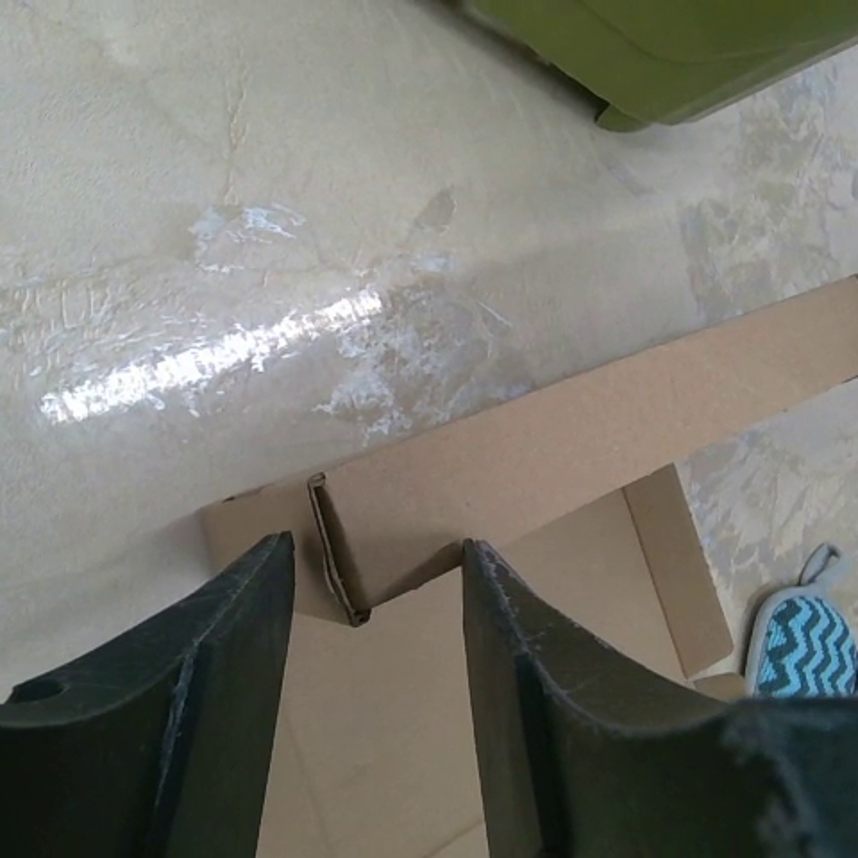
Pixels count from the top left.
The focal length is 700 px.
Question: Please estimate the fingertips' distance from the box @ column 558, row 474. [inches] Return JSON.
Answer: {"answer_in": 2}

